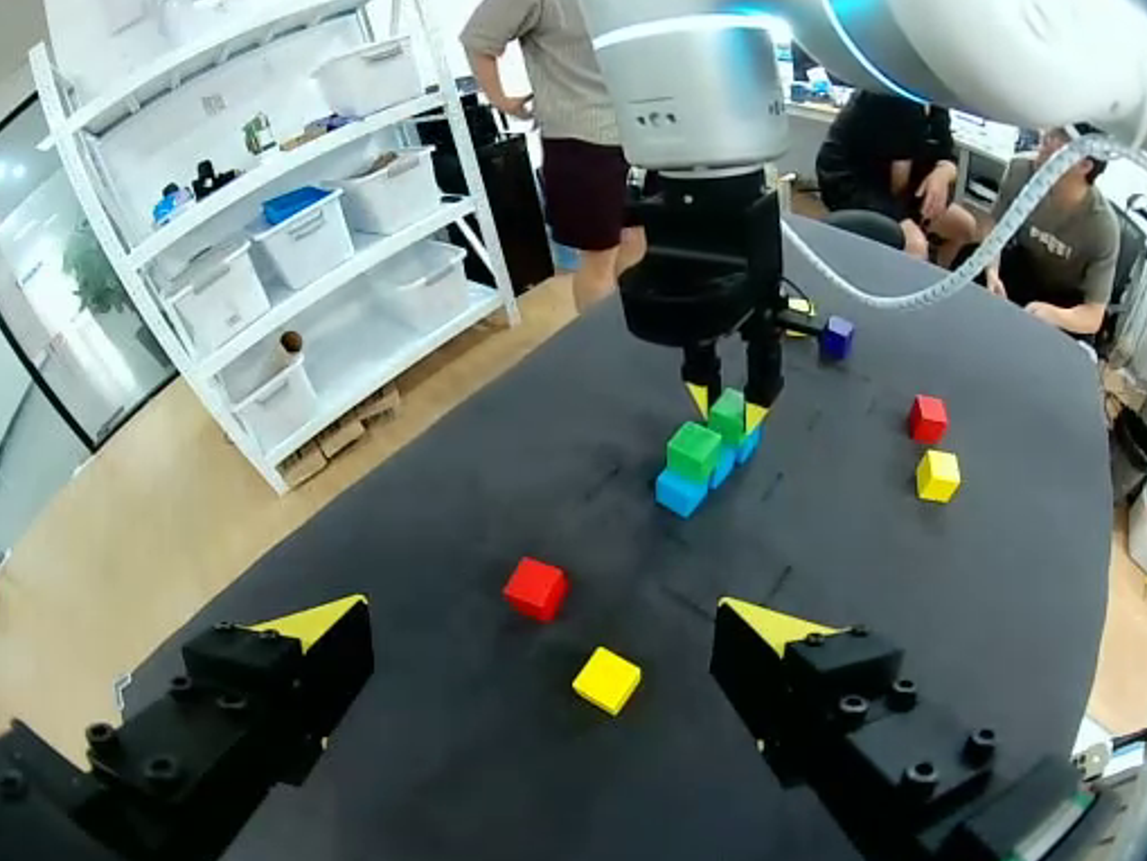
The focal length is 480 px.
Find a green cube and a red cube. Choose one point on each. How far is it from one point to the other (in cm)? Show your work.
Green cube: pixel (695, 445), depth ≈ 32.3 cm
Red cube: pixel (535, 589), depth ≈ 30.3 cm
Difference across the image ≈ 14.8 cm
Depth difference = 32.3 − 30.3 = 2.0 cm
Total distance = √(difference across the image² + depth difference²) = √(14.8² + 2.0²) = 14.9 cm
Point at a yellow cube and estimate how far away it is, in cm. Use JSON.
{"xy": [605, 681], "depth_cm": 25.1}
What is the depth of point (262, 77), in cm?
113.1
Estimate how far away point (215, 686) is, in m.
0.06
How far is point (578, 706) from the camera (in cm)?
26.9
